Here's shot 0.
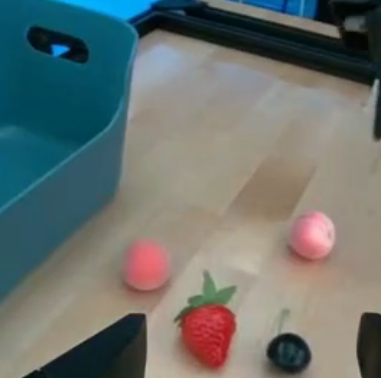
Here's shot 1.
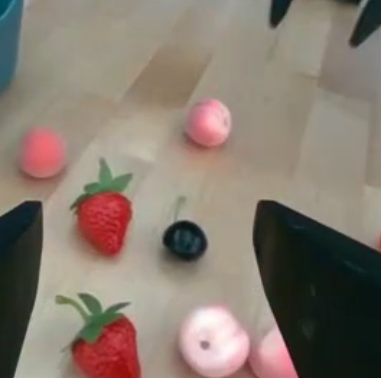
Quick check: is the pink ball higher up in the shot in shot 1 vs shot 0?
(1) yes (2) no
(1)
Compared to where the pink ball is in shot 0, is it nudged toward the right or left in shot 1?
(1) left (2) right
(1)
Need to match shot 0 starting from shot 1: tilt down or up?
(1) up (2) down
(1)
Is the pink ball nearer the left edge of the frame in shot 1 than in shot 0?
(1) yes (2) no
(1)
